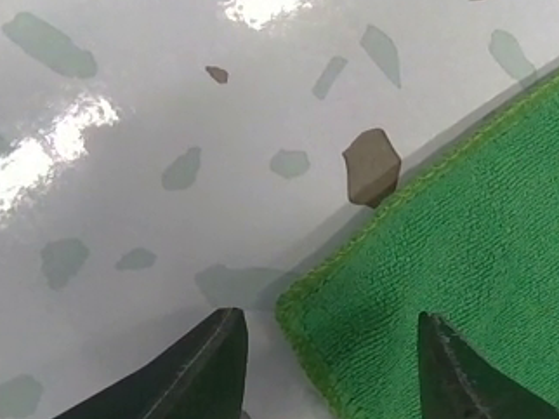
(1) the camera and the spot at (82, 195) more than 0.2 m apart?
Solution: no
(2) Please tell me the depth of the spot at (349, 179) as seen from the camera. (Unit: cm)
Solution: roughly 16.1 cm
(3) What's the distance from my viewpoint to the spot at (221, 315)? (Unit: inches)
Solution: roughly 5.5 in
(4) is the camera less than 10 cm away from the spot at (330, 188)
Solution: no
